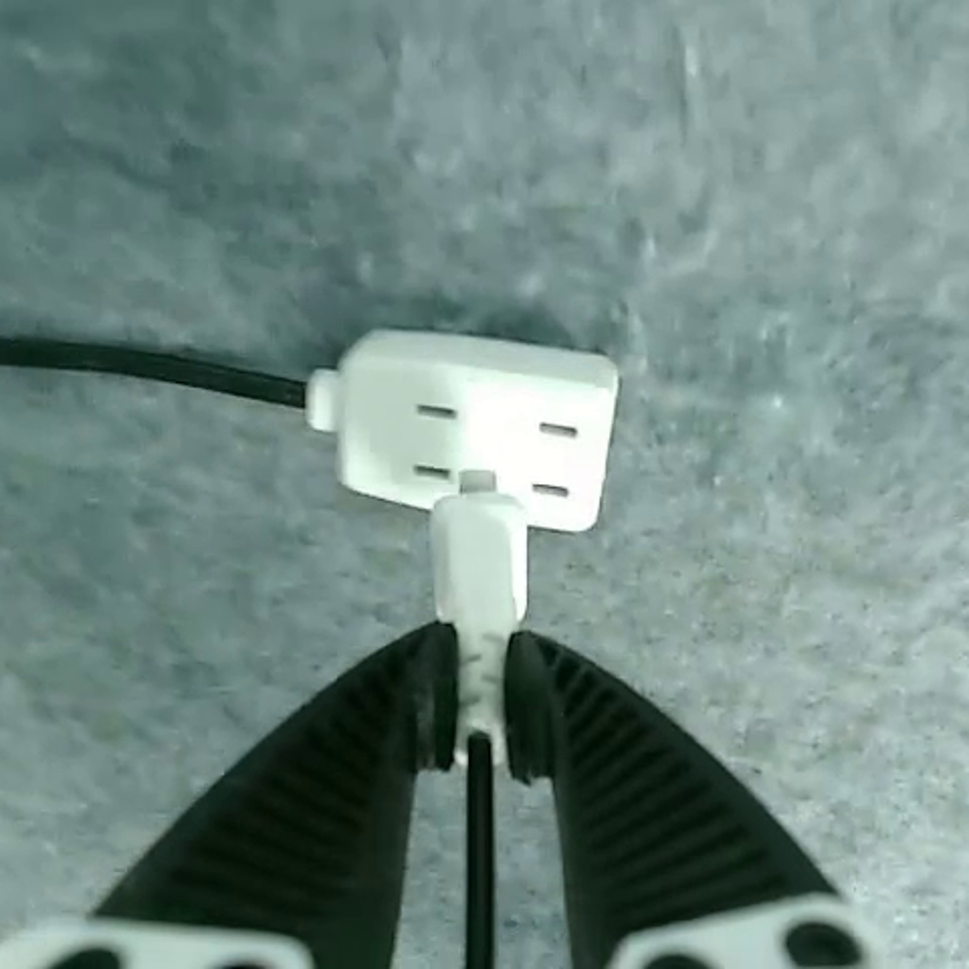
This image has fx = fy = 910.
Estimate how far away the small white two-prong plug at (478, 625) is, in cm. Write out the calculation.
Real span ≈ 4.0 cm
Opposite edges: (478, 471), (478, 731)
Span in the image = 731 − 471 = 260 px
Distance = focal length × real span / span in the image = 910 × 4.0 / 260 = 14.0 cm
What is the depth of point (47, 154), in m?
0.16
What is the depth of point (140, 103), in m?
0.16
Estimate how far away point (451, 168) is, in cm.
16.3
